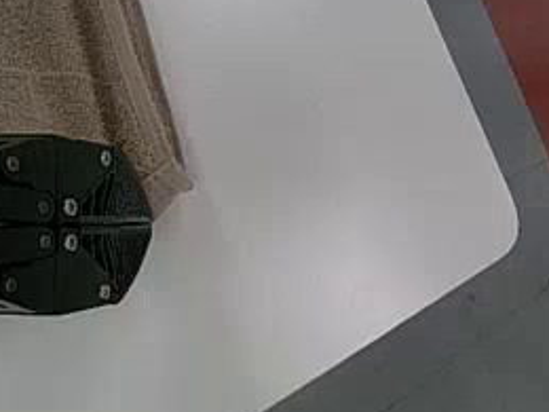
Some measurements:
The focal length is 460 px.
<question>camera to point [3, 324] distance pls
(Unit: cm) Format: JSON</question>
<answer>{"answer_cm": 20.9}</answer>
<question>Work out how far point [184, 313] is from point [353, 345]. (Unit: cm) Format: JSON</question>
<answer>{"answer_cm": 10.9}</answer>
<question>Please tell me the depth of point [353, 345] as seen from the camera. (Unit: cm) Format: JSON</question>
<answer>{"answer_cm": 28.3}</answer>
